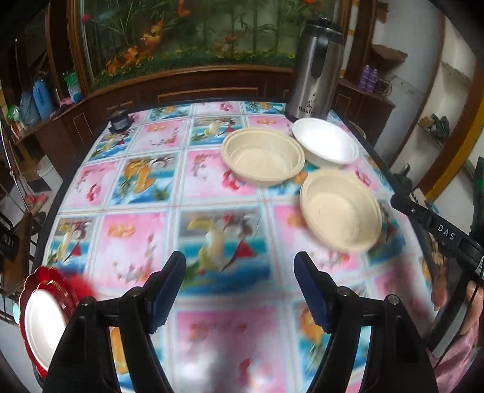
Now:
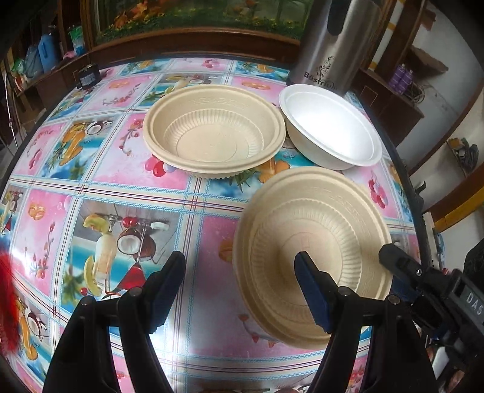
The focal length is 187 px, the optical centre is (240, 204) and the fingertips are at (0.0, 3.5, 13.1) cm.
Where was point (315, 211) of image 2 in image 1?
[331, 196]
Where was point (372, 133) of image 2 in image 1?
[350, 140]
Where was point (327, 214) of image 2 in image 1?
[337, 196]
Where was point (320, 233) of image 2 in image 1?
[338, 208]
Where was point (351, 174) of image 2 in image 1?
[343, 170]
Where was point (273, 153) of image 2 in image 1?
[301, 166]
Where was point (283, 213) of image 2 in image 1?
[315, 199]
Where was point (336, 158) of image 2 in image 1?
[332, 162]
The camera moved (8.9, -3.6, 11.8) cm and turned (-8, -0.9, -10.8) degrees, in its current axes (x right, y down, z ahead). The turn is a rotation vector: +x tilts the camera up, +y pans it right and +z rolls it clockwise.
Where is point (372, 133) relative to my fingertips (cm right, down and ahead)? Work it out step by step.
Same point in image 1: (350, 140)
Lens distortion: too large to triangulate
Estimated depth ≈ 19.5 cm
Right of the camera ≈ 18.2 cm
Down from the camera ≈ -9.7 cm
From the fingertips = (right, down, depth) − fingertips = (18.2, -9.7, 19.5) − (0.0, 3.5, 13.1) = (18.2, -13.2, 6.4) cm
Is that point where the fingertips would close? no
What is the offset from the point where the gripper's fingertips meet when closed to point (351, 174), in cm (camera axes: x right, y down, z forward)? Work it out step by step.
Same point in image 1: (343, 170)
Lens distortion: too large to triangulate
Estimated depth ≈ 21.7 cm
Right of the camera ≈ 14.9 cm
Down from the camera ≈ -4.1 cm
From the fingertips = (right, down, depth) − fingertips = (14.9, -4.1, 21.7) − (0.0, 3.5, 13.1) = (14.9, -7.6, 8.6) cm
Is that point where the fingertips would close? no
